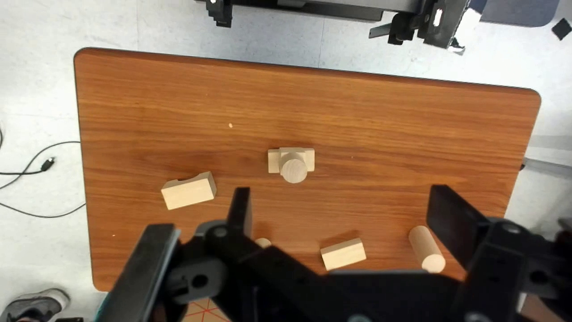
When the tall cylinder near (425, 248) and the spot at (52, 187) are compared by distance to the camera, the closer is the tall cylinder near (425, 248).
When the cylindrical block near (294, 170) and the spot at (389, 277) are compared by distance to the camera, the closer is the spot at (389, 277).
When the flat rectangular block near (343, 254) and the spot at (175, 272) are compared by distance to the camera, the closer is the spot at (175, 272).
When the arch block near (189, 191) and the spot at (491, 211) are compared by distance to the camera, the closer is the arch block near (189, 191).
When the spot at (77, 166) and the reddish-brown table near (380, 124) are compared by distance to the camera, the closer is the reddish-brown table near (380, 124).
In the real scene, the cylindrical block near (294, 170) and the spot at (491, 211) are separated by 344 millimeters, point to point.
